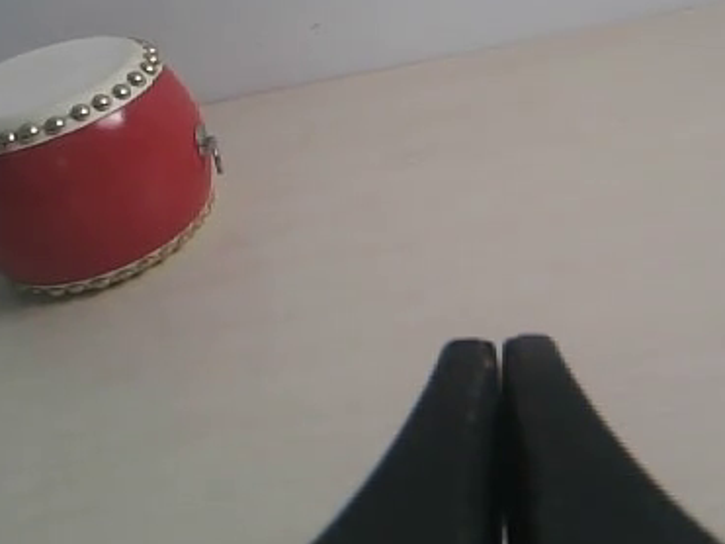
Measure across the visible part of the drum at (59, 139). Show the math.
True size ~ 14.0 cm
Edges: (17, 58), (131, 276)
Size in pixels = sqrt((131 - 17)**2 + (276 - 58)**2) = 246 px
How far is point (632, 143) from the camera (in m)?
0.55
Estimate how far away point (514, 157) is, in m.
0.56
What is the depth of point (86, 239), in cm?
49.4
